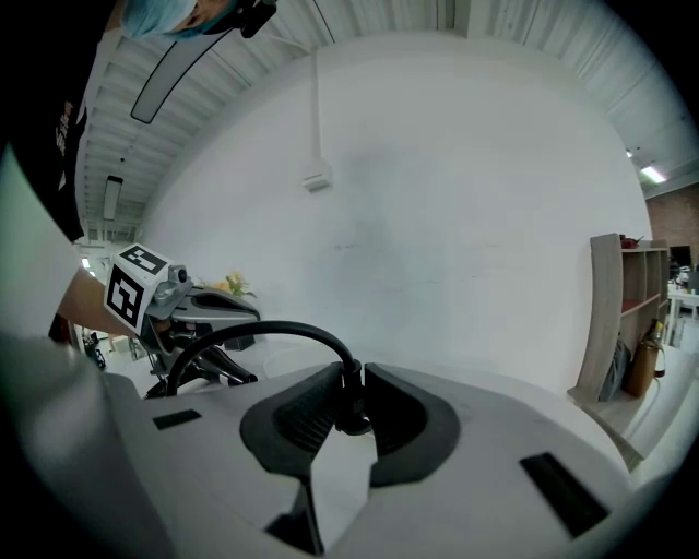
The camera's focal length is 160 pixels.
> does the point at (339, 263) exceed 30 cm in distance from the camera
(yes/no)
yes
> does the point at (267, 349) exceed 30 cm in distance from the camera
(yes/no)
yes
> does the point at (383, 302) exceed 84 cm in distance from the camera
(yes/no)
no
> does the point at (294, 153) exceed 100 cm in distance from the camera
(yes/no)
no
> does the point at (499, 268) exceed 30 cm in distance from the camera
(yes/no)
yes
